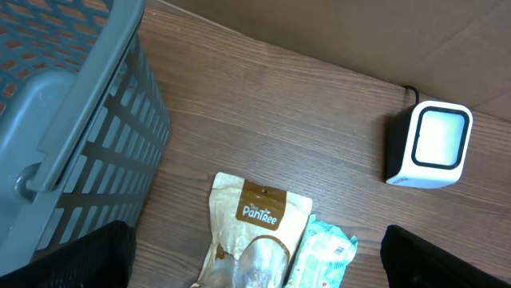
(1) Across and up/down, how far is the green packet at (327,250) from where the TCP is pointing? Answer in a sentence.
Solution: In the wrist camera view, aligning the jaws with the green packet at (327,250) takes a move of 10.3 cm to the right and 23.0 cm down.
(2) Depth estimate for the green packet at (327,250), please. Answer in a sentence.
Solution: From where the picture was taken, the green packet at (327,250) is about 37.4 cm away.
